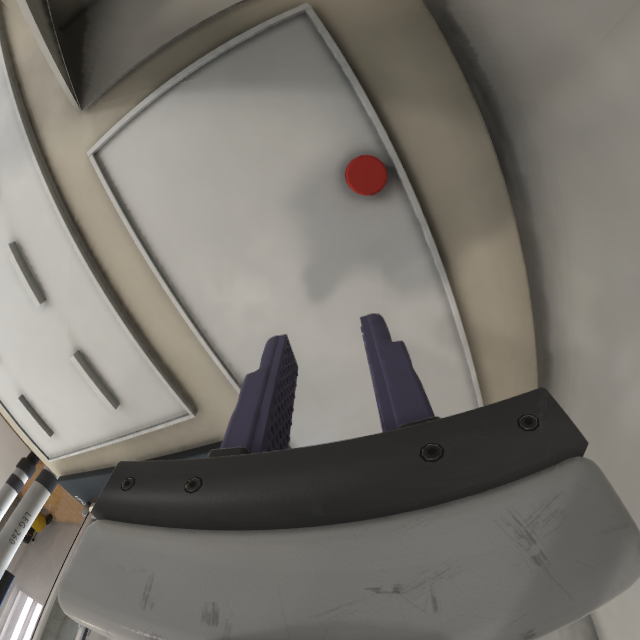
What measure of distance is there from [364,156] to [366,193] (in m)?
0.020

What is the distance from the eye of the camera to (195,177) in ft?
0.528

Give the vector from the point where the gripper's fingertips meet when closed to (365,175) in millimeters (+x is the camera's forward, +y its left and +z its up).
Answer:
(-1, -19, 85)

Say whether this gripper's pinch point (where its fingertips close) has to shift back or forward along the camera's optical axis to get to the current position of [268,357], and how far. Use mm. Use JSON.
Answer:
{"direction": "back", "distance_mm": 20}

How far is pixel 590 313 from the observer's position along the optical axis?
0.471 feet

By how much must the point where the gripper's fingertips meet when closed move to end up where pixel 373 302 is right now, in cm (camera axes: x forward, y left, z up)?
(4.0, -2.9, 2.2)

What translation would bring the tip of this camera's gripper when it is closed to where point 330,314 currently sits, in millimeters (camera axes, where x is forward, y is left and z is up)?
(44, -3, 14)

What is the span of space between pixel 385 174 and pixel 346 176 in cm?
2.0

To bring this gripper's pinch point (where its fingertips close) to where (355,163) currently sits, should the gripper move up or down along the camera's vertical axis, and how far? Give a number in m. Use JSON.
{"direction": "up", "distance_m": 0.090}

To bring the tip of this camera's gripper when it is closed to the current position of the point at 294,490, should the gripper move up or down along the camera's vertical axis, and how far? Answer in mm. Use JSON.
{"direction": "down", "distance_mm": 21}

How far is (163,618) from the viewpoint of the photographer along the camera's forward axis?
0.031 meters

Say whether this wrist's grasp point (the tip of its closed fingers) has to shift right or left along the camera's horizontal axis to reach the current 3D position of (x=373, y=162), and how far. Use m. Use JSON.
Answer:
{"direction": "right", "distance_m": 0.023}

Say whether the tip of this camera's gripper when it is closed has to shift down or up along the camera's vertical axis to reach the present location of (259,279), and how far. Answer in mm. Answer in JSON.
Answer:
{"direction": "up", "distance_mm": 35}

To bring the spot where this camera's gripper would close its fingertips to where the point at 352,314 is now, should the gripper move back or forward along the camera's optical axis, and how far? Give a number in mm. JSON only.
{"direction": "forward", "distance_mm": 44}

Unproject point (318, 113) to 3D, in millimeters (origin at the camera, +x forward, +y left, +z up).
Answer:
(146, 1, 109)

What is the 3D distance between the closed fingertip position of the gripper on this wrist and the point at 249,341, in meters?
0.073

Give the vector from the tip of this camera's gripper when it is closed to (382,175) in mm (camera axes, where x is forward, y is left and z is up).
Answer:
(-1, -28, 85)

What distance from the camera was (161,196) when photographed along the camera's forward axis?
16.5 cm

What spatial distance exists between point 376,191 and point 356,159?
2.0 centimetres

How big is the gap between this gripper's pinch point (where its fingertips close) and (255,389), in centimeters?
5.0
